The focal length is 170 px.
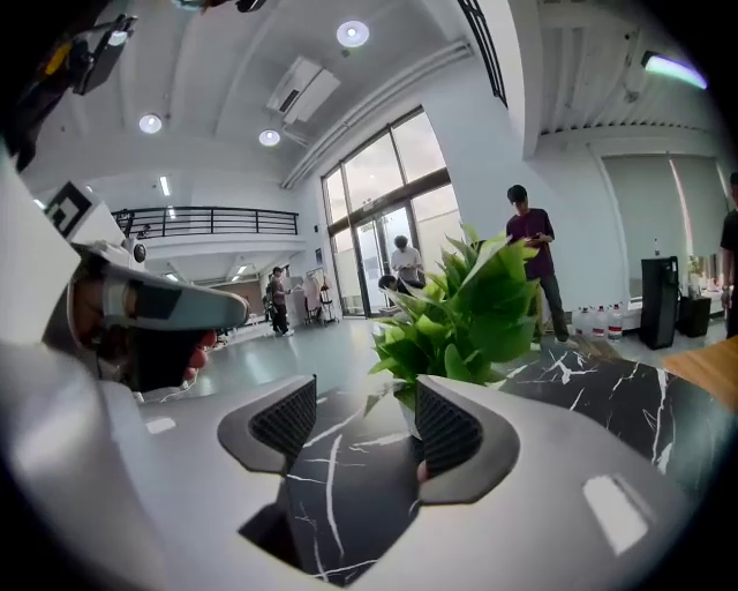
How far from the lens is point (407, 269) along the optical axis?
2.722m

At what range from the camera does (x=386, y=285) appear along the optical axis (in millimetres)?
2146

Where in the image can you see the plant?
[468,306]
